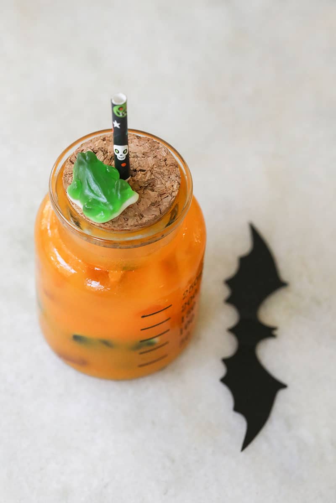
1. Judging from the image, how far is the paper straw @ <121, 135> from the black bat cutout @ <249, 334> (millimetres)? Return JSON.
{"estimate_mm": 143}
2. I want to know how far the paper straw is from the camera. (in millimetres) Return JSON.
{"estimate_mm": 345}
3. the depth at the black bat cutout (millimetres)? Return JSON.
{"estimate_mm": 445}
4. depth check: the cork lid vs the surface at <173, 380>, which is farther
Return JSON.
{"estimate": "surface at <173, 380>"}
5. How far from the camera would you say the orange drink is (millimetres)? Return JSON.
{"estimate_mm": 373}
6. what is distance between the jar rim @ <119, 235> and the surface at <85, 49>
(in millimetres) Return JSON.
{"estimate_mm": 229}
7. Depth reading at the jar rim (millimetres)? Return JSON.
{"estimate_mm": 356}
